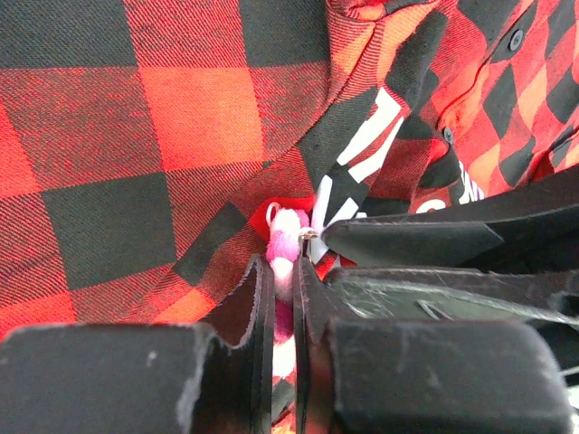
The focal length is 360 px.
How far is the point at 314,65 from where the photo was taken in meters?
0.13

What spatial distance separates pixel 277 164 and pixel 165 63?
5.4 centimetres

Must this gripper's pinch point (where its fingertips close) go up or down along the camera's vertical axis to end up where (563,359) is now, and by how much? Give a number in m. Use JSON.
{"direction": "down", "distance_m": 0.031}

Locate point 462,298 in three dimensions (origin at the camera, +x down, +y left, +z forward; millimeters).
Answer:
(28, -61, 126)

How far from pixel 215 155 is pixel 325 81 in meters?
0.05

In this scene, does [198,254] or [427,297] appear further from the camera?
[198,254]

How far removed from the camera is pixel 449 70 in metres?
0.20

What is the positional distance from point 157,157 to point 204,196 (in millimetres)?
24

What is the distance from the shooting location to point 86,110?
0.359ft

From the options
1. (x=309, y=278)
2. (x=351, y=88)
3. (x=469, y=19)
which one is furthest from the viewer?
(x=469, y=19)

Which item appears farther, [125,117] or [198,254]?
[198,254]

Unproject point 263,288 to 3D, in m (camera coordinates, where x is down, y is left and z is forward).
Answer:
(0.020, 0.008, 0.102)

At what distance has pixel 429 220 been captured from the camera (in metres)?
0.15

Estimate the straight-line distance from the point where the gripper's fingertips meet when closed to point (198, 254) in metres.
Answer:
0.04

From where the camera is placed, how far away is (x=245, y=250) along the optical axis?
161 millimetres

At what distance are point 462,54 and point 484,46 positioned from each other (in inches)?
0.82

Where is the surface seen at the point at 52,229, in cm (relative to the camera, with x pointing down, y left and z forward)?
(0.3, 7.8, 11.6)

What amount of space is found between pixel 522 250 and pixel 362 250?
0.229ft

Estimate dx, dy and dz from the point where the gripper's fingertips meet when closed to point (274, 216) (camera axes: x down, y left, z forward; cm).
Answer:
(-1.9, 0.4, 1.1)

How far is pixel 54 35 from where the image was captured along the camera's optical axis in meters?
0.10

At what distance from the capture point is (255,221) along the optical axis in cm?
15.8

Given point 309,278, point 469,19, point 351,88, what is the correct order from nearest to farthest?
point 309,278 < point 351,88 < point 469,19

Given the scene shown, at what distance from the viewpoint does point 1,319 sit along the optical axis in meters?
0.11

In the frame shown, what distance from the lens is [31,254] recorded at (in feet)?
0.38

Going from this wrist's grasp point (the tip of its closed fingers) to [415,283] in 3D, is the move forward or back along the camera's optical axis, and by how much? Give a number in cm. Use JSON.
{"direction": "back", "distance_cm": 2.2}

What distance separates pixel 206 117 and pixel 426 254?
10.9cm

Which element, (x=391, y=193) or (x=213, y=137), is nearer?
(x=213, y=137)
